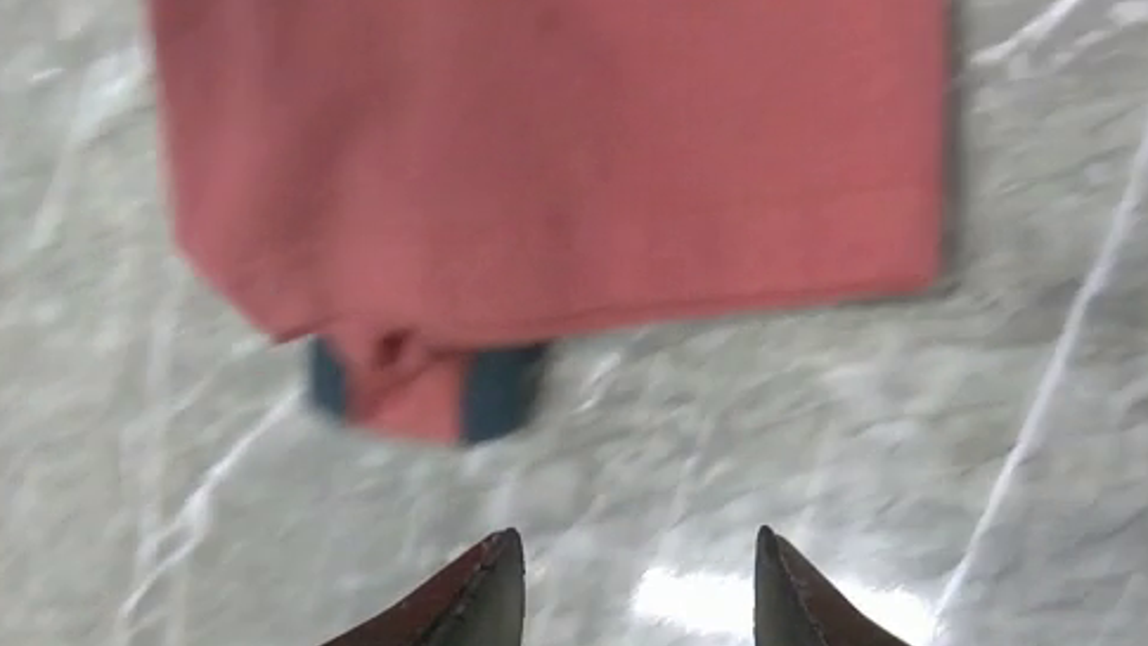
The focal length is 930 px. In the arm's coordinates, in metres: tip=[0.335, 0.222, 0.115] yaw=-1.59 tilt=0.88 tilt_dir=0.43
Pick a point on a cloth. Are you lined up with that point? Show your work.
Cloth: pixel (484, 114)
Going straight down, the gripper lands at: (834, 478)
Offset right in the picture ≈ -0.080 m
Offset up in the picture ≈ 0.090 m
Picture right, in the arm's axes = (cos(yaw), sin(yaw)) = (cos(-1.59), sin(-1.59)) = (-0.019, -1.000)
Picture up, in the arm's axes = (-sin(yaw), cos(yaw)) = (1.000, -0.019)
Move = offset right × picture right + offset up × picture up = -0.080 × (-0.019, -1.000) + 0.090 × (1.000, -0.019) = (0.092, 0.078) m
New position = tip + move = (0.335, 0.222) + (0.092, 0.078) = (0.427, 0.300) m
Distance to move = √(0.092² + 0.078²) = 0.121 m
Lined up (within 0.02 m)? 0.121 ≥ 0.02, so no
